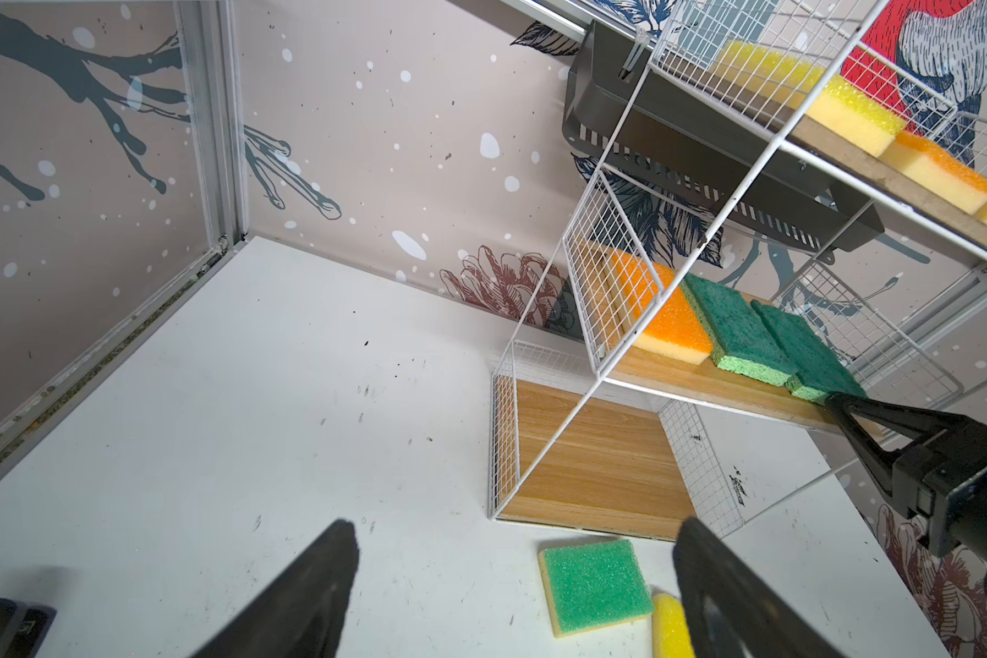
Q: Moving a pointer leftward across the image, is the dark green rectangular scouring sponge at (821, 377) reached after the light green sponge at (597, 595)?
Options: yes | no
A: no
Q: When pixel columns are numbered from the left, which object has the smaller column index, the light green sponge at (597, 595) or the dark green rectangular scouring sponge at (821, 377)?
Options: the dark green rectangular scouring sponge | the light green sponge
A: the light green sponge
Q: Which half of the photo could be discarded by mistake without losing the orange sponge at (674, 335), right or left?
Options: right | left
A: left
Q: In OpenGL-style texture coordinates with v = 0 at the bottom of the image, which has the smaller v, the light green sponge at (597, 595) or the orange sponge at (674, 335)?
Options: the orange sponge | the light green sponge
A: the light green sponge
